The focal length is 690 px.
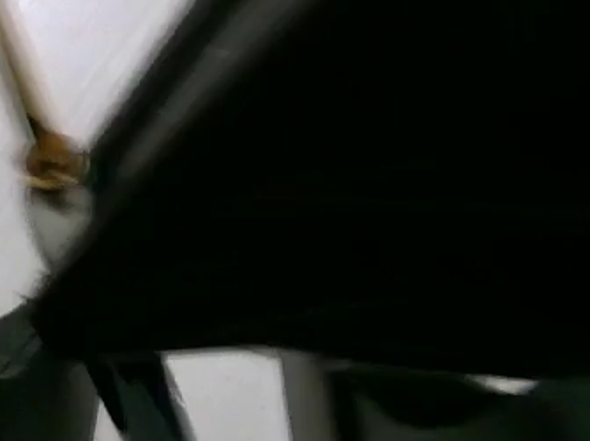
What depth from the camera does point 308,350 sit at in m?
0.092

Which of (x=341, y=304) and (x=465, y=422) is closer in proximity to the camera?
(x=465, y=422)

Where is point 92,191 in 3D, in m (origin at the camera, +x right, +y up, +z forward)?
(-0.027, 0.004, 0.090)

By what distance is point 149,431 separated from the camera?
108 mm

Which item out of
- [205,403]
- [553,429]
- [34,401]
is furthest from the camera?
[205,403]

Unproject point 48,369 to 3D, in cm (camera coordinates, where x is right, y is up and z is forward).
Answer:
(-3.2, -2.0, 8.8)

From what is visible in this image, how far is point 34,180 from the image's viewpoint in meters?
0.088

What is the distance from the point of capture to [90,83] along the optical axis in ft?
1.171

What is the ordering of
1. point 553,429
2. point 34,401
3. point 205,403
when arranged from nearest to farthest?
point 553,429 < point 34,401 < point 205,403

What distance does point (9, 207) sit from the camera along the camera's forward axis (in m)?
0.336

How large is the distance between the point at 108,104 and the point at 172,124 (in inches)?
11.93

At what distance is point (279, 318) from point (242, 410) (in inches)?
13.05

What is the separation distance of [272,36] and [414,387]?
42mm

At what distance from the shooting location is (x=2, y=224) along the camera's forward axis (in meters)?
0.335

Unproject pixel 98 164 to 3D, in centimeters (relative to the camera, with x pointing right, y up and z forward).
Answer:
(-2.6, 0.7, 9.0)

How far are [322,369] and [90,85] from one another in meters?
0.305

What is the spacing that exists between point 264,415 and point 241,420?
0.015 metres

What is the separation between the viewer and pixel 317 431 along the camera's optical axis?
0.067 meters

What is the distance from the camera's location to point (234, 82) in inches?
2.62

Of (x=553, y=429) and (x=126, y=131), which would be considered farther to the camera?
(x=126, y=131)

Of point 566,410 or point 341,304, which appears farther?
point 341,304

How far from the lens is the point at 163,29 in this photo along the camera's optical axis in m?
0.375

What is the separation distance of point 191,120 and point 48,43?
309 millimetres
